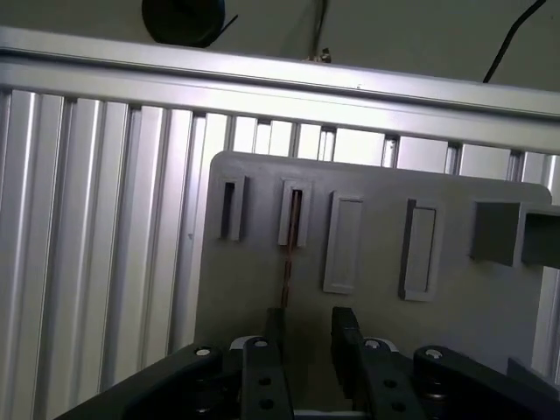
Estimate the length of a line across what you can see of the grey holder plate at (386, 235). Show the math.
True span ≈ 20.4 cm
Edge pixels: (201, 273), (537, 308)
Span in the image = sqrt((537 - 201)^2 + (308 - 273)^2) = 338 px
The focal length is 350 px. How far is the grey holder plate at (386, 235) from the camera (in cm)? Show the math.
Depth = focal length * true span / span in the image = 350 * 20.4 / 338 = 21.1 cm
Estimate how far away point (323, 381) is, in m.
0.206
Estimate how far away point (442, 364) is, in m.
0.101
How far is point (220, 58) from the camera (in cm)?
20.9
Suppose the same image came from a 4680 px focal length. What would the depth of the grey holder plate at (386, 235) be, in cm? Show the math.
Depth = focal length * true span / span in the image = 4680 * 20.4 / 338 = 282.5 cm
